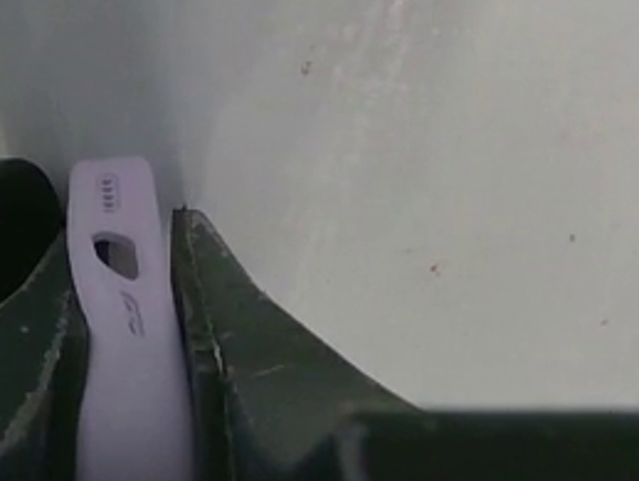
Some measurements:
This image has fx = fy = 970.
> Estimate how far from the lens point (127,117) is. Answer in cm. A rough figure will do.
14 cm, roughly.
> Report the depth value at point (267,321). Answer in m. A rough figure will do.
0.10 m, roughly.
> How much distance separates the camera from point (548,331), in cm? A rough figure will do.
Roughly 18 cm from the viewpoint.
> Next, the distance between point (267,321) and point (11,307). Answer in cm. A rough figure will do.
About 3 cm apart.
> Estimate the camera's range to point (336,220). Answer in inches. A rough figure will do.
About 6 in from the camera.
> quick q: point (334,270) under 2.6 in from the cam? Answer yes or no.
No.
